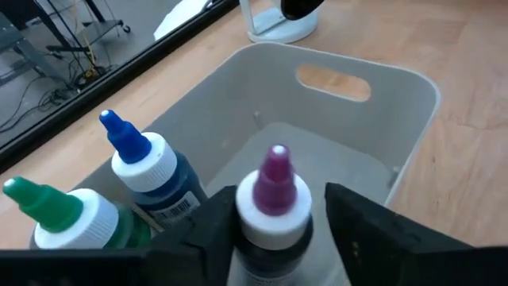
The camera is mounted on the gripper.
(1) If the purple bottle stays put, which way does the tray at (x=413, y=87) go to reach it, right or left?
1) right 2) left
Solution: 2
(2) Considering only up and down in the image, which one takes the gripper toward the tray at (x=413, y=87)?
1) up 2) down
Solution: 1
(3) The tray at (x=413, y=87) stays where it is. Does the purple bottle need to move up or down in the image to get there?
1) up 2) down
Solution: 1
